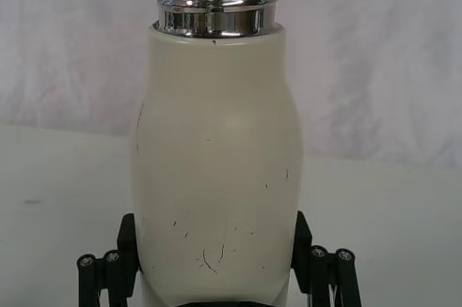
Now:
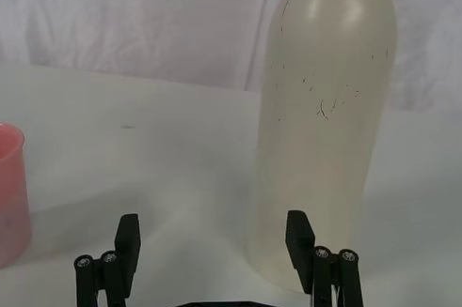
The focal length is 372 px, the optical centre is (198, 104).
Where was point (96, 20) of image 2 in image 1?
[15, 64]
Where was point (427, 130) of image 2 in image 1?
[376, 185]
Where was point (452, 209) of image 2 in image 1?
[403, 301]
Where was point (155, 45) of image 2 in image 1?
[82, 91]
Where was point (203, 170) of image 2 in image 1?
hidden
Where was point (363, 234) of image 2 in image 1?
out of view
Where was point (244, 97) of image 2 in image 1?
hidden
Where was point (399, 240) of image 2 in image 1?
out of view
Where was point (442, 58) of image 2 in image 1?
[388, 100]
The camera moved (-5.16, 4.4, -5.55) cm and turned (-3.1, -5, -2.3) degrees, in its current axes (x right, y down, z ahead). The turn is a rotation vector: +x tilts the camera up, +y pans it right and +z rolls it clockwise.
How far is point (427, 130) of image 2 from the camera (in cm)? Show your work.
Same point in image 1: (376, 185)
Lens distortion: small
With the camera's turn undone = (376, 185) rotated by (3.1, 5, 2.3) degrees = (412, 175)
Parallax in y = 175 - 130 = 45 px
Pixels from centre = 175 - 104 = 71 px
Depth = (focal length * move down - pixels from centre * move ahead) / parallax = (372 * 4.4 - 71 * (-5.55)) / 45 = (1636.8 - (-394.05)) / 45 = 2030.85 / 45 = 45.1 cm
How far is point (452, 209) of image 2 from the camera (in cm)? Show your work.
Same point in image 1: (403, 301)
Lens distortion: small
With the camera's turn undone = (403, 301) rotated by (3.1, 5, 2.3) degrees = (433, 294)
Parallax in y = 294 - 209 = 85 px
Pixels from centre = 294 - 104 = 190 px
Depth = (focal length * move down - pixels from centre * move ahead) / parallax = (372 * 4.4 - 190 * (-5.55)) / 85 = (1636.8 - (-1054.5)) / 85 = 2691.3 / 85 = 31.7 cm
